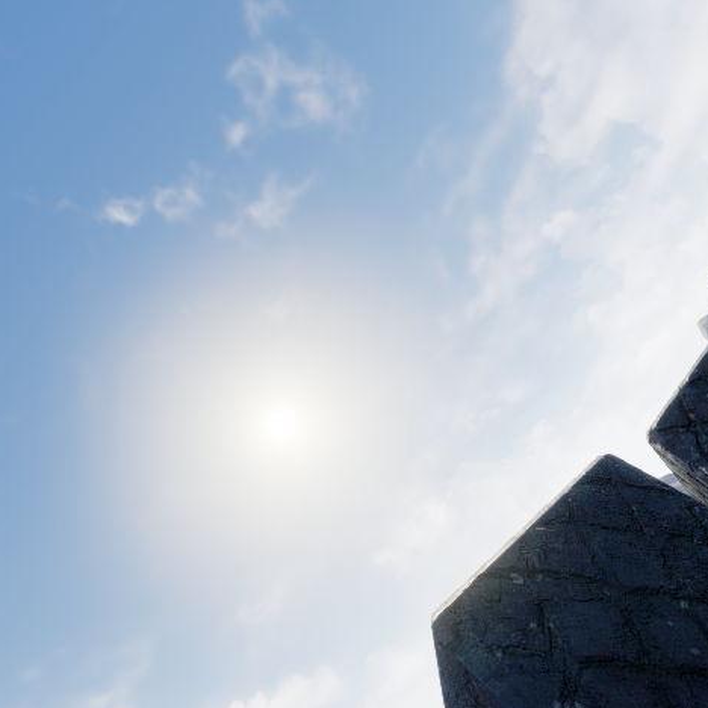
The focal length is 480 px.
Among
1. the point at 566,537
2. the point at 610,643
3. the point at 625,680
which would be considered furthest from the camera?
the point at 566,537

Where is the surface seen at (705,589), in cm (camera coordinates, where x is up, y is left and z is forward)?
(-83, -123, 170)

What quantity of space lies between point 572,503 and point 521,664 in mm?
790

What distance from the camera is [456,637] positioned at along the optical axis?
4.75 feet

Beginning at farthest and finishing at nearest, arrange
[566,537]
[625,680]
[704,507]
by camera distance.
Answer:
[704,507]
[566,537]
[625,680]

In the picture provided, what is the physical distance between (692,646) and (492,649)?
647 mm

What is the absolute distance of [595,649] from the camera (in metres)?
1.45

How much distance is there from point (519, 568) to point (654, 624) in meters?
0.43

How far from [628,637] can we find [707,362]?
7.71 ft

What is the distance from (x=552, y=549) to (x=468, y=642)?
536mm

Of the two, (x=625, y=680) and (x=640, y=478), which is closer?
(x=625, y=680)

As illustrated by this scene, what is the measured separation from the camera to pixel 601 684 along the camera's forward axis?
1364 mm

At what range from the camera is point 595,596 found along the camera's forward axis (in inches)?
63.6

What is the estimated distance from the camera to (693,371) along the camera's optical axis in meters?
3.23

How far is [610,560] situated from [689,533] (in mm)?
418

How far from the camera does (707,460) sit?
297 centimetres

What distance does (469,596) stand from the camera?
5.12 feet

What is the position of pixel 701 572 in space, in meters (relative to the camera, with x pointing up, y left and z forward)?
(-0.80, -1.26, 1.76)

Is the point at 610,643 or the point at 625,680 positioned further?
the point at 610,643

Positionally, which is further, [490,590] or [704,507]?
[704,507]

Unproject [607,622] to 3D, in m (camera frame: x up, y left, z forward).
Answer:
(-0.87, -0.82, 1.54)

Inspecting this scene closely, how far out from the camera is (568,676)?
1371mm

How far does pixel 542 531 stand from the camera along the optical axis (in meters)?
1.84
